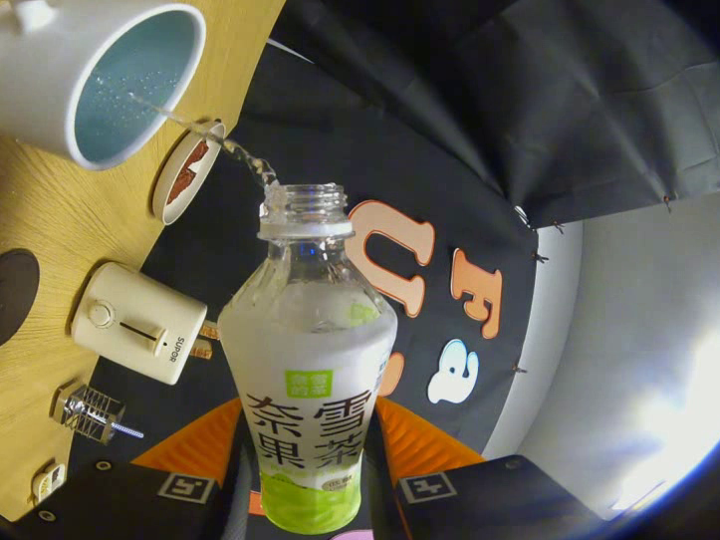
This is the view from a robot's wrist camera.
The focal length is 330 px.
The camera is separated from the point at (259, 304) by 3 in.
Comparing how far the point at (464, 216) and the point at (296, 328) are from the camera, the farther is the point at (464, 216).
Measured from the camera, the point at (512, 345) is 45 in away.
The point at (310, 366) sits 3 in from the camera.
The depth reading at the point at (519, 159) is 41 in.
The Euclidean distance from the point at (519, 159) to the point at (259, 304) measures 48 in.
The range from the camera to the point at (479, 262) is 42 in.
